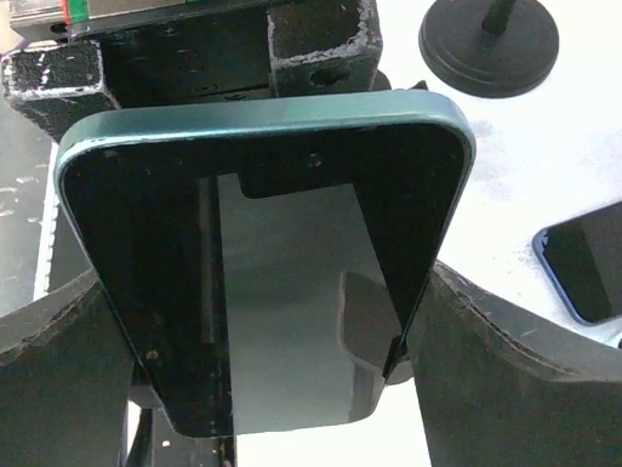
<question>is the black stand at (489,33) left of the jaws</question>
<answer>nope</answer>
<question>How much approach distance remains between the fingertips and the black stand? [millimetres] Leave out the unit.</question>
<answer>291</answer>
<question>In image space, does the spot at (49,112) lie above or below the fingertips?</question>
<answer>above</answer>
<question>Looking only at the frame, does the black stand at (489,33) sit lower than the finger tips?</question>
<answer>nope</answer>
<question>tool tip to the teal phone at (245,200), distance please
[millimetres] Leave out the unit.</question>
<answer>58</answer>
